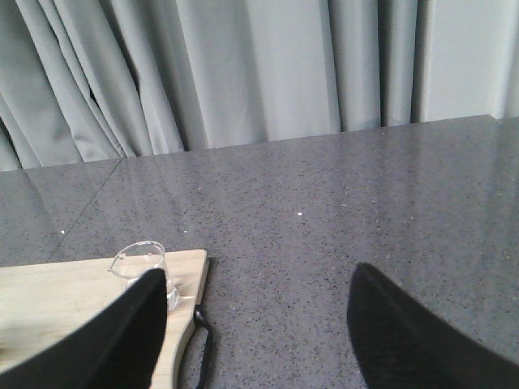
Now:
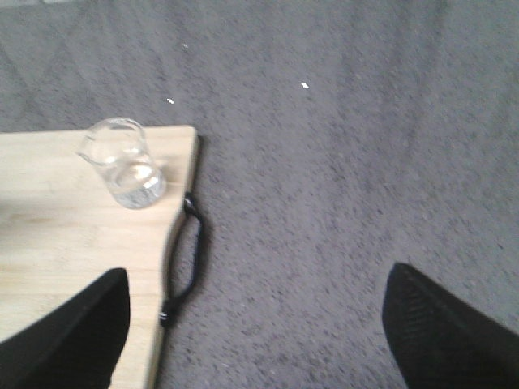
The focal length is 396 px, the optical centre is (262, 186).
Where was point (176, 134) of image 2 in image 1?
[190, 257]
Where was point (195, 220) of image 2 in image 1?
[203, 330]
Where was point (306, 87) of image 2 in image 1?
[301, 215]
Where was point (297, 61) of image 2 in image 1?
[292, 196]
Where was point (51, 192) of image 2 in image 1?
[77, 310]
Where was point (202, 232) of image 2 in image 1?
[210, 341]
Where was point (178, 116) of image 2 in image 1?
[192, 243]
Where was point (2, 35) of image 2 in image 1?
[46, 187]
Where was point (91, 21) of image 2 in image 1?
[122, 174]
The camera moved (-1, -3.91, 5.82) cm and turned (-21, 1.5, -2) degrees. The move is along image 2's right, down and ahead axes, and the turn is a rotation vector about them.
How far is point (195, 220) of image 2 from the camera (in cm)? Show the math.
Same point in image 1: (203, 330)
Lens distortion: small
With the camera's turn undone = (203, 330) rotated by (21, -1.5, 2) degrees = (194, 177)
Shift in y = 177 - 220 = -43 px
Pixels from centre = 177 - 186 = -9 px
Depth = (focal length * move down - pixels from centre * move ahead) / shift = (396 * (-3.91) - (-9) * 5.82) / (-43) = (-1548.36 - (-52.38)) / (-43) = -1495.98 / (-43) = 34.8 cm
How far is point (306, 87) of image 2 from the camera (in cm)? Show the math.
Same point in image 1: (301, 215)
Lens distortion: small
With the camera's turn undone = (301, 215) rotated by (21, -1.5, 2) degrees = (293, 68)
Shift in y = 68 - 87 = -19 px
Pixels from centre = 68 - 186 = -118 px
Depth = (focal length * move down - pixels from centre * move ahead) / shift = (396 * (-3.91) - (-118) * 5.82) / (-19) = (-1548.36 - (-686.76)) / (-19) = -861.6 / (-19) = 45.3 cm
